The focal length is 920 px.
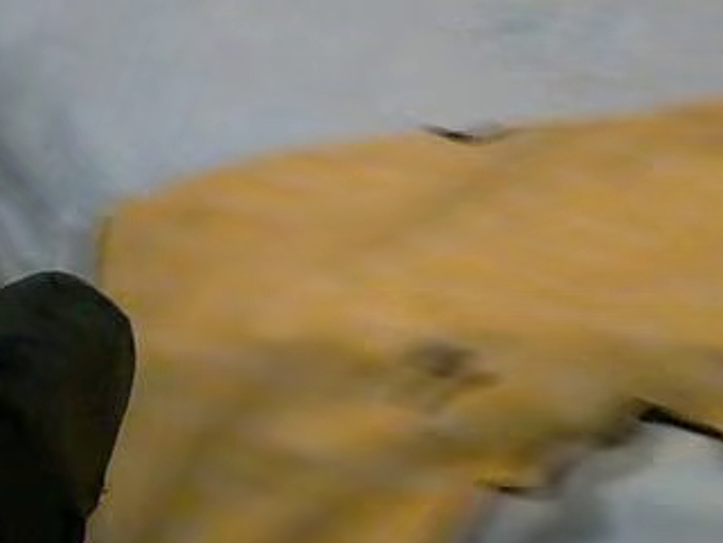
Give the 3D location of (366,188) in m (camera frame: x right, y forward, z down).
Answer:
(0.002, 0.424, -0.039)

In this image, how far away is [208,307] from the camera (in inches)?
15.41

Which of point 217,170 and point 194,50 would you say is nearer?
point 217,170

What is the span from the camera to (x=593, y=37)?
0.57 m

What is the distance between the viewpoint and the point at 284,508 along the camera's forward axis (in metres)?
0.32

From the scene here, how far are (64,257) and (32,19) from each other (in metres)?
0.23

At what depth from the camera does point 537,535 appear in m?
0.28

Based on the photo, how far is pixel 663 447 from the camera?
0.930ft

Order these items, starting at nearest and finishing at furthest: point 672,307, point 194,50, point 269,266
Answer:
point 672,307 → point 269,266 → point 194,50

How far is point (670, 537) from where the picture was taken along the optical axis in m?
0.26

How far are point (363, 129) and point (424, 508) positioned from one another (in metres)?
0.25

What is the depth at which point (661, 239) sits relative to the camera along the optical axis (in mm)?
362

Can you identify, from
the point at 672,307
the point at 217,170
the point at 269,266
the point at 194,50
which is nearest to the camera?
the point at 672,307

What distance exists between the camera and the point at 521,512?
28.6 cm

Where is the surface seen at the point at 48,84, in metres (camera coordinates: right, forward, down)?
(-0.200, 0.585, -0.120)

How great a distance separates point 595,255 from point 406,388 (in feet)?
0.32

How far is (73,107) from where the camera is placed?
55.8cm

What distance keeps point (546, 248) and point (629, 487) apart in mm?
116

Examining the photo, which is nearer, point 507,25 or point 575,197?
point 575,197

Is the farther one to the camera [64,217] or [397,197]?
[64,217]

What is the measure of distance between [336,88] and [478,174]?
14.3cm

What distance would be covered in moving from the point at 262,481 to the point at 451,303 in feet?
0.31

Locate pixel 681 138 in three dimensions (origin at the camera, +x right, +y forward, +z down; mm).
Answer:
(149, 426, -62)
